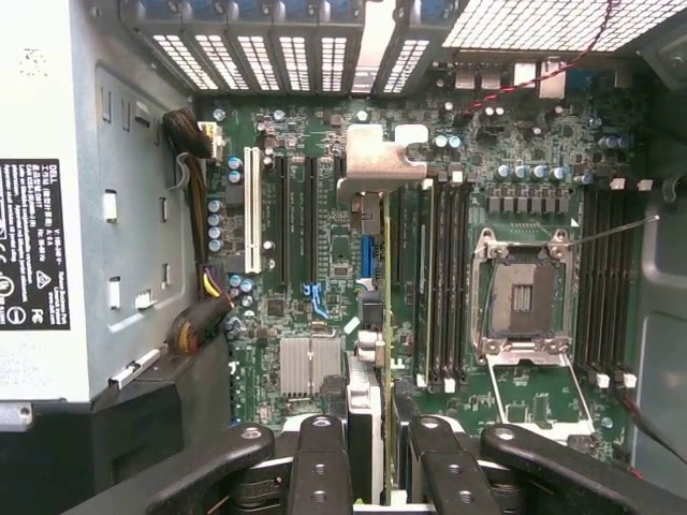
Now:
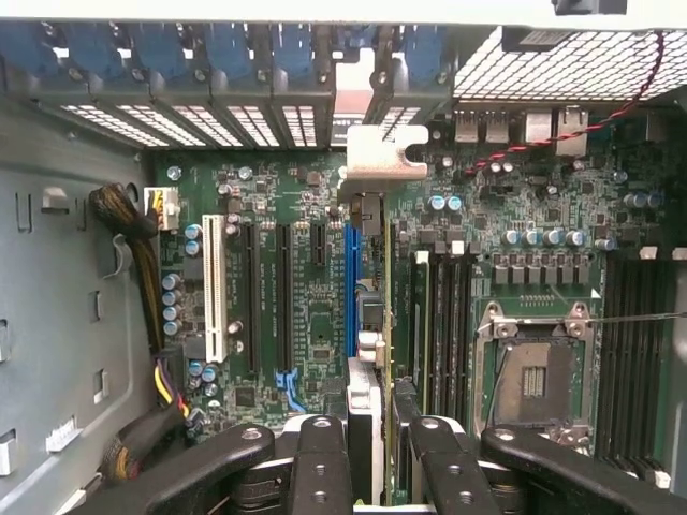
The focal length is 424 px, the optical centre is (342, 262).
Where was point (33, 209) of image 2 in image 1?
[131, 116]
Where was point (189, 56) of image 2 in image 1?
out of view
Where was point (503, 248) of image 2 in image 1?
[496, 182]
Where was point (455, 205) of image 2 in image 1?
[455, 143]
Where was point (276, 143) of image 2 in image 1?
[307, 85]
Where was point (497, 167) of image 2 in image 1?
[491, 111]
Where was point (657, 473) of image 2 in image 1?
[626, 375]
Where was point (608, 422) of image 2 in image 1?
[585, 333]
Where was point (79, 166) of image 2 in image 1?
[156, 93]
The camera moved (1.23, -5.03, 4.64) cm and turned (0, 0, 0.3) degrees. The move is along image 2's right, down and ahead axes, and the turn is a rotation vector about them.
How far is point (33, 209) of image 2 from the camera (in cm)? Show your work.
Match in image 1: (131, 116)
Lens distortion: small
With the camera's turn undone = (131, 116) rotated by (0, 0, -0.3) degrees = (130, 117)
Disparity in x = 130 - 33 = 97 px
Pixels from centre = 130 - 342 = -212 px
Depth = (focal length * move right - pixels from centre * move ahead) / disparity = (424 * 1.23 - (-212) * 4.64) / 97 = (521.52 - (-983.68)) / 97 = 1505.2 / 97 = 15.5 cm
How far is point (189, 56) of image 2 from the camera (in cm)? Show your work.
Match in image 1: out of view, so can't triangulate
Estimated depth: about 13.6 cm
